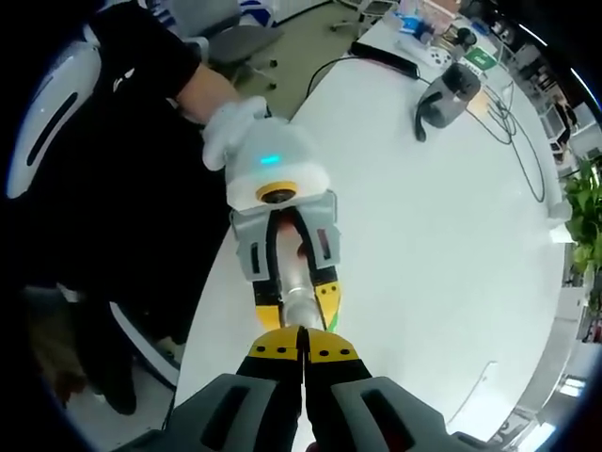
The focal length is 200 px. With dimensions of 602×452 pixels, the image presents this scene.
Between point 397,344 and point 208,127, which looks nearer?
point 208,127

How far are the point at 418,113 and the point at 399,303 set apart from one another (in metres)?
0.313

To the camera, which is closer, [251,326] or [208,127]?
[208,127]

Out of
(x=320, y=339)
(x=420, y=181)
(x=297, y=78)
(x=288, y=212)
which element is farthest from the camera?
(x=297, y=78)

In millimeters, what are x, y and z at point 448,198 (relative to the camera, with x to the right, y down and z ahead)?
(226, -56, 265)

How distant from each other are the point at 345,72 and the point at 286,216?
32.8cm

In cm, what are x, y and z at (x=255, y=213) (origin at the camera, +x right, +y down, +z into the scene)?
(-4.6, -1.6, 16.5)

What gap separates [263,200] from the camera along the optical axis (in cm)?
12.2

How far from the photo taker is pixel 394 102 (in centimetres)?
28.4

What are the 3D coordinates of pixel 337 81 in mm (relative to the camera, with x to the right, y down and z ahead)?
(50, -272, 282)

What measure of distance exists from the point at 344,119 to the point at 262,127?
0.681ft

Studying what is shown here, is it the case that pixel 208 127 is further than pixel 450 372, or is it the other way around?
pixel 450 372

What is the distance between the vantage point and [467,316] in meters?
0.242

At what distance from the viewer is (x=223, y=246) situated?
0.761 feet

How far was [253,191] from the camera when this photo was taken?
11.6 centimetres

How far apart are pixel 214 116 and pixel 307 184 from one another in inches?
3.20

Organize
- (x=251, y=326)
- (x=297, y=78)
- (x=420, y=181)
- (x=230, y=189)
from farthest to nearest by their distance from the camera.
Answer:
(x=297, y=78) → (x=420, y=181) → (x=251, y=326) → (x=230, y=189)

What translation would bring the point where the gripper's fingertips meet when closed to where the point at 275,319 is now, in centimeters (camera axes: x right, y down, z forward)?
(-4.1, 2.0, 3.3)

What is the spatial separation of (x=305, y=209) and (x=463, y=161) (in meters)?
0.338

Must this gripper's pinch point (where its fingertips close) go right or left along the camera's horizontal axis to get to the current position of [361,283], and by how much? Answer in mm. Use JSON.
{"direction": "right", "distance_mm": 54}

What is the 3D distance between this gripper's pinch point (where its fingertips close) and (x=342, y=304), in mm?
116

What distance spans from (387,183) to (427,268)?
0.136m

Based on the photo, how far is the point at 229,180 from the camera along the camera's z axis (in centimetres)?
11.0

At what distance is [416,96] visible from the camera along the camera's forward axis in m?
0.294

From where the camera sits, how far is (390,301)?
0.783 ft

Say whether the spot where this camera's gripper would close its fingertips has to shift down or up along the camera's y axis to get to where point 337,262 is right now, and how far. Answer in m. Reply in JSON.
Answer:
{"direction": "up", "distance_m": 0.030}

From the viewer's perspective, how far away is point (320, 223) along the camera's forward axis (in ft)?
0.562
